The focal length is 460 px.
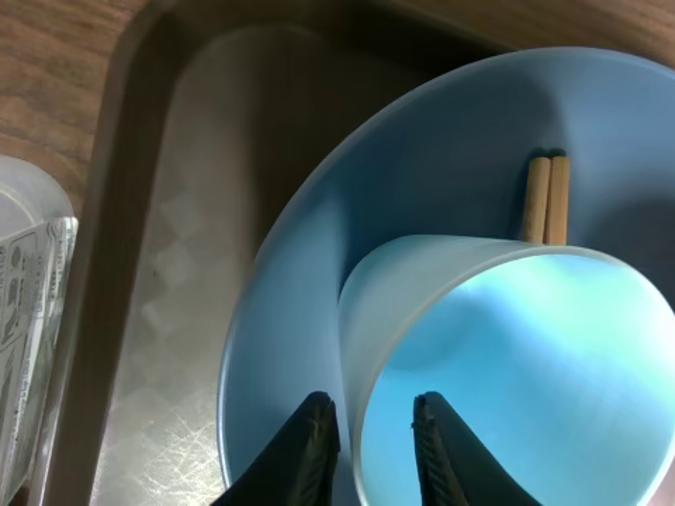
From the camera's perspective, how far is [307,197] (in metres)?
0.114

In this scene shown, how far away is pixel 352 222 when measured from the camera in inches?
5.45

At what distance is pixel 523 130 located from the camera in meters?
0.148

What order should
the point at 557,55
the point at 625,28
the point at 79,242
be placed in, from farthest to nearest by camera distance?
the point at 625,28 → the point at 79,242 → the point at 557,55

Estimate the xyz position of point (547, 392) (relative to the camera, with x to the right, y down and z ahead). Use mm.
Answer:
(56, 38, 118)

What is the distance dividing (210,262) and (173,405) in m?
0.054

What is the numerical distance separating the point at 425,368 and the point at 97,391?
114 millimetres

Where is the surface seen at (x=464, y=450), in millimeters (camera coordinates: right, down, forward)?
(19, 30, 68)

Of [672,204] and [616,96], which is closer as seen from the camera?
[616,96]

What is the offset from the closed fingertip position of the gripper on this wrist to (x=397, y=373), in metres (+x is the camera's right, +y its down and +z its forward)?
(0.016, 0.011, 0.074)

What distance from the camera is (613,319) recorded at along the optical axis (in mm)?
96

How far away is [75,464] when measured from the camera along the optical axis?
16.0cm

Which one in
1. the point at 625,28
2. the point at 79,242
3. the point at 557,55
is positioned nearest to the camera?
the point at 557,55

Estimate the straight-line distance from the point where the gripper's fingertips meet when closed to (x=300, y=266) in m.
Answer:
0.049

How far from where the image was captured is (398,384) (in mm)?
166

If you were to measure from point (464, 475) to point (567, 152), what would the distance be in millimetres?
137

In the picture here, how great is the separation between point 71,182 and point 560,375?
15.6 cm

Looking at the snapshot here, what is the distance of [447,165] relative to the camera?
0.492 ft

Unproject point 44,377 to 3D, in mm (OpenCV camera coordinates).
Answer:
(-87, 37, 142)

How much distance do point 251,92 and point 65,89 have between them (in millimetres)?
56

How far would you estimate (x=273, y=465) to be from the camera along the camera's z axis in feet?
0.220

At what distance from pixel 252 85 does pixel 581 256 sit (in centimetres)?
11.7

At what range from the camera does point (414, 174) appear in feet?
0.471

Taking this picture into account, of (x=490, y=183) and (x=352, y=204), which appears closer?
(x=352, y=204)

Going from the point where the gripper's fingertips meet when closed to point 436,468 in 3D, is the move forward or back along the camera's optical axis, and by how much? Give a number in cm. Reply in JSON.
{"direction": "back", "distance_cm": 2.7}

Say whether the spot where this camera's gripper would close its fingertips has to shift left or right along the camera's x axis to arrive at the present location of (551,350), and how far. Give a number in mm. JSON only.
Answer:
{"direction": "right", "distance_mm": 52}
